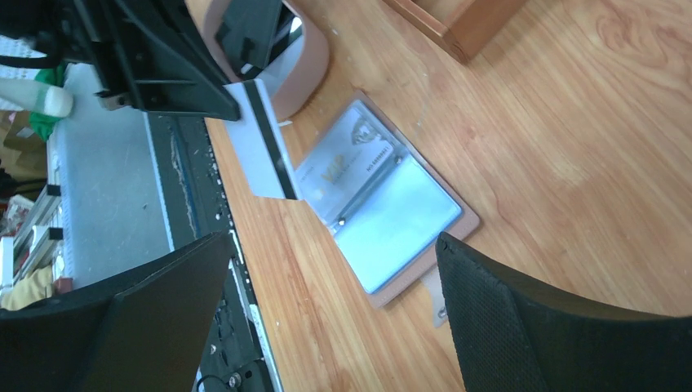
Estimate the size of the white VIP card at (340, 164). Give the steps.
True span ~ 9.4 cm
Edge pixels: (307, 201), (380, 122)
Span in the image = sqrt((380 - 307)**2 + (201 - 122)**2) = 108 px
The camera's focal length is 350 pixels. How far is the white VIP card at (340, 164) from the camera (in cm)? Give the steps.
Distance = focal length * true span / span in the image = 350 * 9.4 / 108 = 30.5 cm
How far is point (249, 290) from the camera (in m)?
0.37
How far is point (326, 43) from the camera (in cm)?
33.3
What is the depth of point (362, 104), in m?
0.29
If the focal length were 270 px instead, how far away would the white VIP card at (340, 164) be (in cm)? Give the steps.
Distance = focal length * true span / span in the image = 270 * 9.4 / 108 = 23.5 cm
